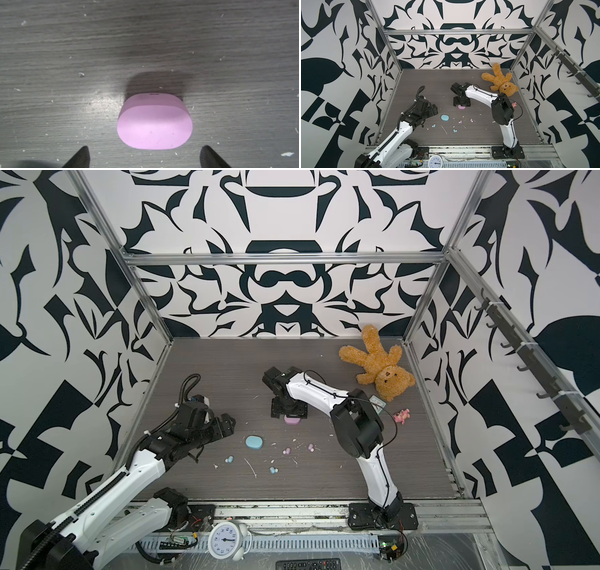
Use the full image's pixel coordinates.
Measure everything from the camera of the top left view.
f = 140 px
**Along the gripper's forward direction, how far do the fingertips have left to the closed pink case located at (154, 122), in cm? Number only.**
1.5

